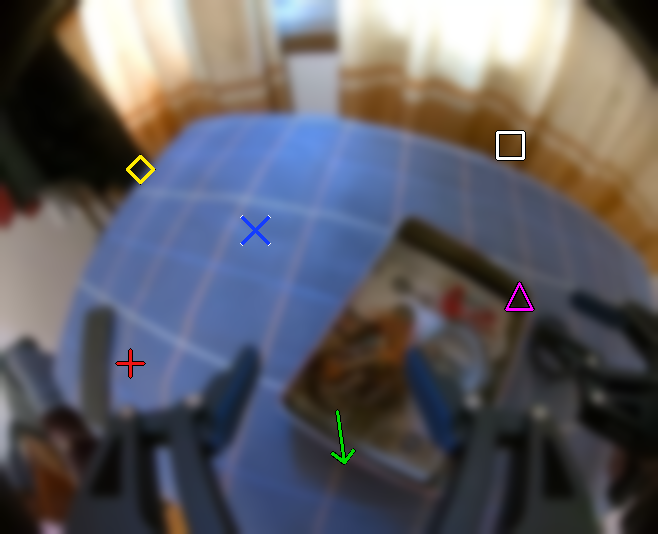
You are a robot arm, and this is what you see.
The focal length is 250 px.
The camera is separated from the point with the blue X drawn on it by 10.6 inches.
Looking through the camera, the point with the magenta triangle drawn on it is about 7.8 inches away.
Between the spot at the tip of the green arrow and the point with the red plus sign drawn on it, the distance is 9.7 inches.
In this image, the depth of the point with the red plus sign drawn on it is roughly 8.2 inches.
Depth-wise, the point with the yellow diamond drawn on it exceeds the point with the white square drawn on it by 9.1 inches.
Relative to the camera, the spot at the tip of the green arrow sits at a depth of 6.9 inches.
